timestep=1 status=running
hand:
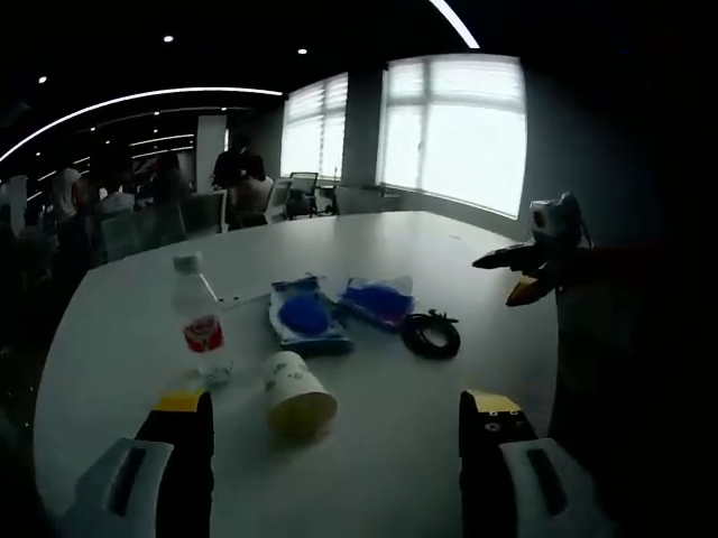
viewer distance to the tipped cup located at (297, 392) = 0.2 meters
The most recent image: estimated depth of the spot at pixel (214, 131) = 3.8 meters
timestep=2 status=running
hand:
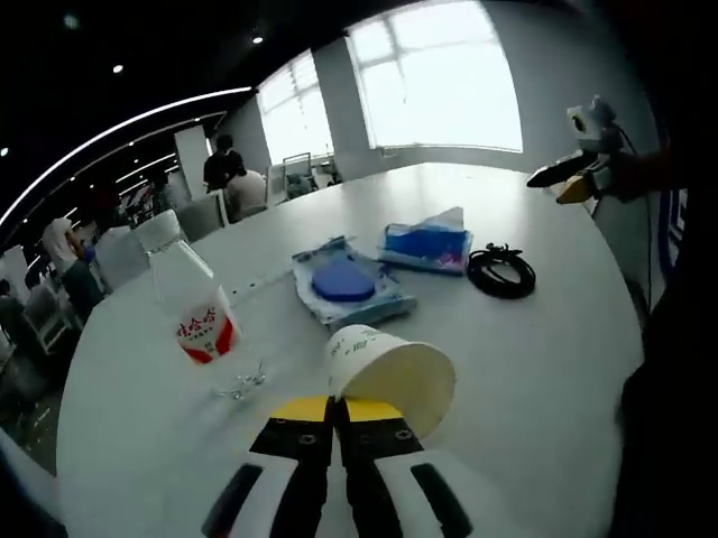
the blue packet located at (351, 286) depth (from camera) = 0.3 meters
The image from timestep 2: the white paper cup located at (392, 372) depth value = 0.1 meters
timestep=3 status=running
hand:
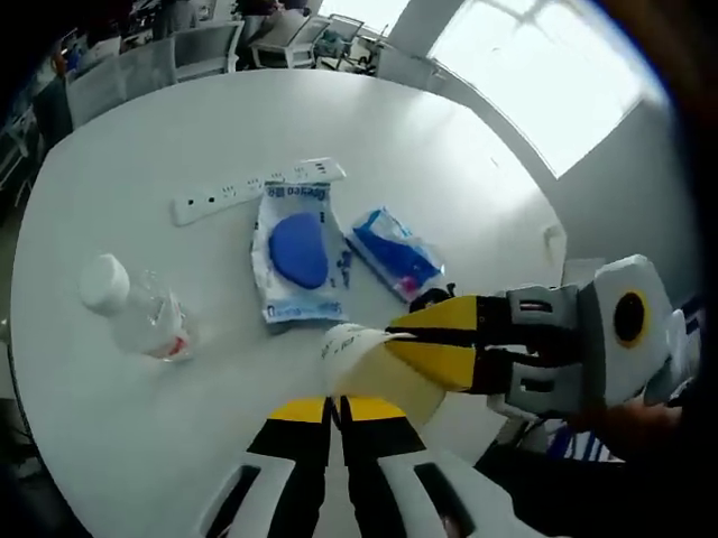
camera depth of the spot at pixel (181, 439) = 0.2 meters
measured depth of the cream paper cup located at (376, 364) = 0.1 meters
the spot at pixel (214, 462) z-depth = 0.2 meters
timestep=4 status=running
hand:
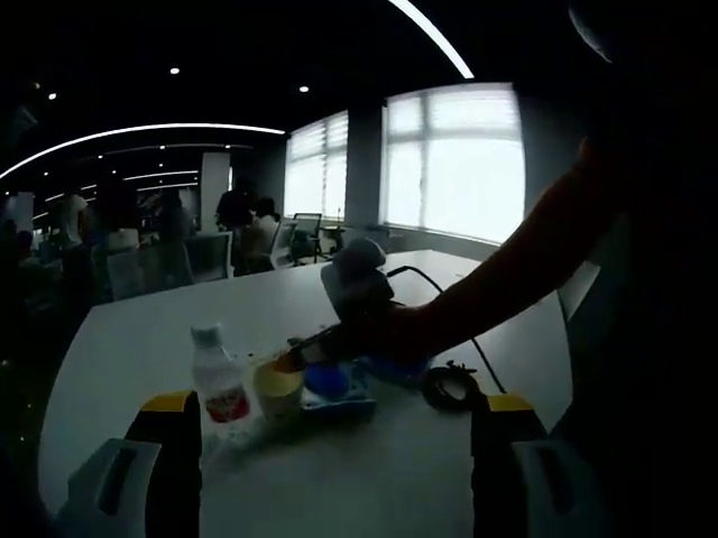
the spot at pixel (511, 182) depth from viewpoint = 1.7 meters
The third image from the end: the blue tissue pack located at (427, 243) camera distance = 0.3 meters
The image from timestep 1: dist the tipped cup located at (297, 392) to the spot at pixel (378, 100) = 3.0 meters
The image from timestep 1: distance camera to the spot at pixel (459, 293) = 0.5 meters
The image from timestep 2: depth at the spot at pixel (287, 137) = 3.1 meters
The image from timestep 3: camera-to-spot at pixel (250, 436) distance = 0.2 meters
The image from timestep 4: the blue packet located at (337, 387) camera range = 0.4 meters
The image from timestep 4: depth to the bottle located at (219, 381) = 0.2 meters
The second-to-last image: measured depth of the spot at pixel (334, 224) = 0.3 meters
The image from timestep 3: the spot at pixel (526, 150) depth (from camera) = 1.3 meters
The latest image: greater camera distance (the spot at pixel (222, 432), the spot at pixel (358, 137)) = the spot at pixel (358, 137)
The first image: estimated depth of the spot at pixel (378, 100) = 2.1 meters
